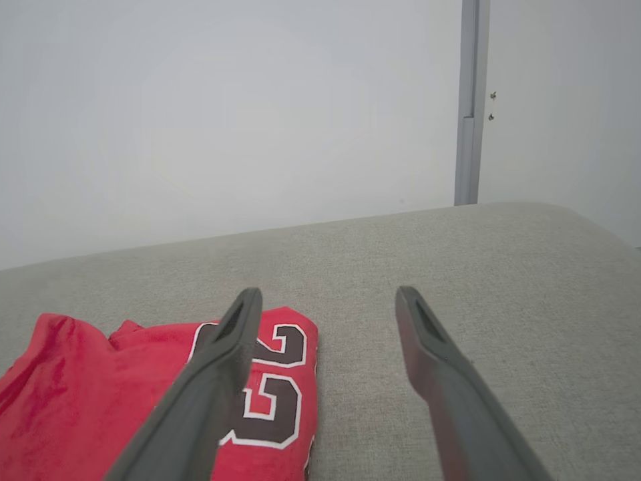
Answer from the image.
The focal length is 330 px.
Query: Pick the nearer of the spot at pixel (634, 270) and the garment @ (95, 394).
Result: garment @ (95, 394)
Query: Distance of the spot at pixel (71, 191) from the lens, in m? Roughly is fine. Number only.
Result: 0.68
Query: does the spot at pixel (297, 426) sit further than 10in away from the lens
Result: No
